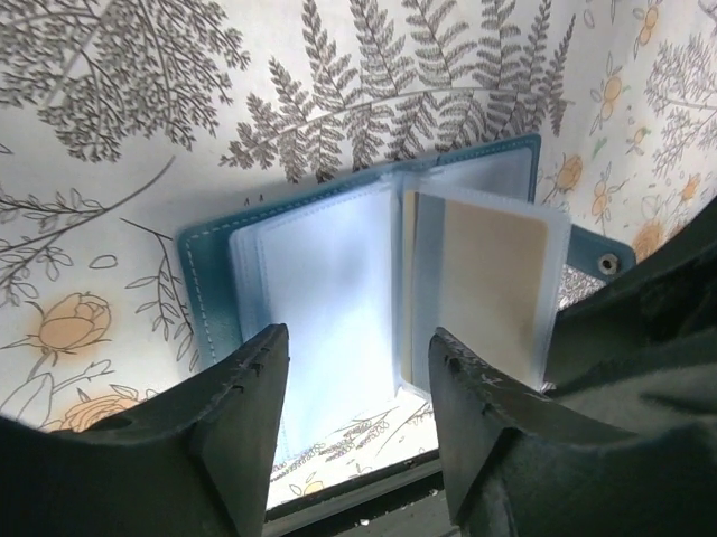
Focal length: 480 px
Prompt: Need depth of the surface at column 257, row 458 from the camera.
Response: Somewhere near 10.4 cm.

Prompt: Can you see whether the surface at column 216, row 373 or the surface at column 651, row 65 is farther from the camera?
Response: Farther: the surface at column 651, row 65

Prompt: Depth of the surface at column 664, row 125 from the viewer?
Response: About 26.9 cm from the camera.

